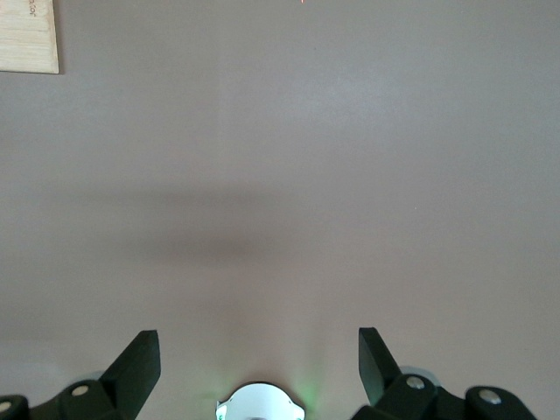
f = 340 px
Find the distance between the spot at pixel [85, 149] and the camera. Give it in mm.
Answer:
Estimated at 615 mm.
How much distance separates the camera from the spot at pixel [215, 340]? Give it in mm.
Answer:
It's about 696 mm away.
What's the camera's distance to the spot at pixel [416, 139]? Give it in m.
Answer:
The spot at pixel [416, 139] sits about 0.604 m away.
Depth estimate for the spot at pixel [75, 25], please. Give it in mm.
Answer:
Looks like 571 mm.
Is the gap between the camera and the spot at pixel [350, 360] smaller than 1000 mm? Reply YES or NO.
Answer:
YES.
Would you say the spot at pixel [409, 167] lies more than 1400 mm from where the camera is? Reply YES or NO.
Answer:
NO.
